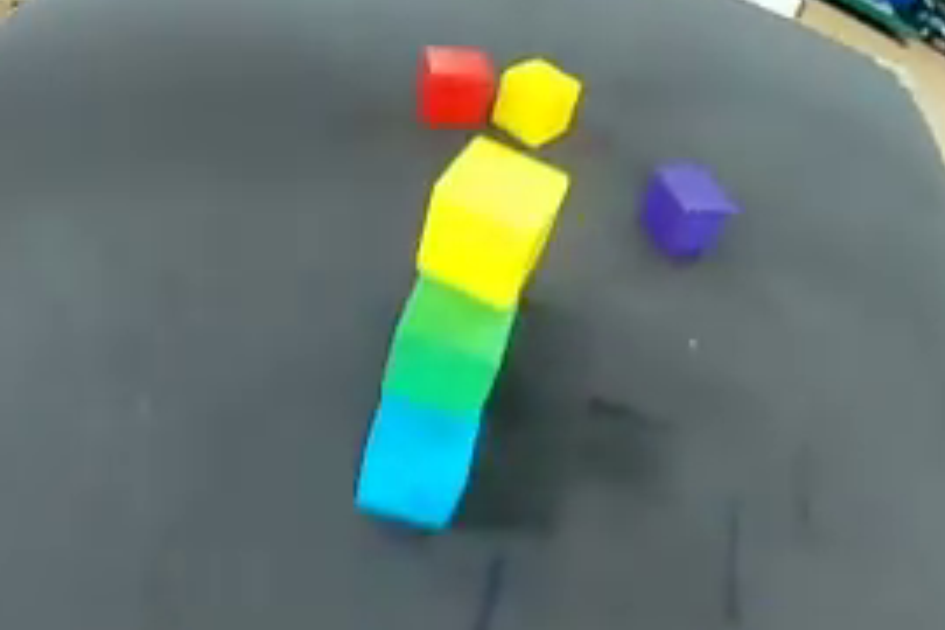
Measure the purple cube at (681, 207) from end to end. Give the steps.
Actual size: about 4.0 cm
Edges: (651, 177), (713, 239)
Size in the image = sqrt((713 - 651)^2 + (239 - 177)^2) = 88 px
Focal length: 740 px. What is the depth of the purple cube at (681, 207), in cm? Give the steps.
Distance = focal length * actual size / size in the image = 740 * 4.0 / 88 = 33.6 cm
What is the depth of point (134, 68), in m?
0.340
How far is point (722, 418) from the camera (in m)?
0.276
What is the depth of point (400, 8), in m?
0.422
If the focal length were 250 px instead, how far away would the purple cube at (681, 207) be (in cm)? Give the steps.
Distance = focal length * actual size / size in the image = 250 * 4.0 / 88 = 11.4 cm
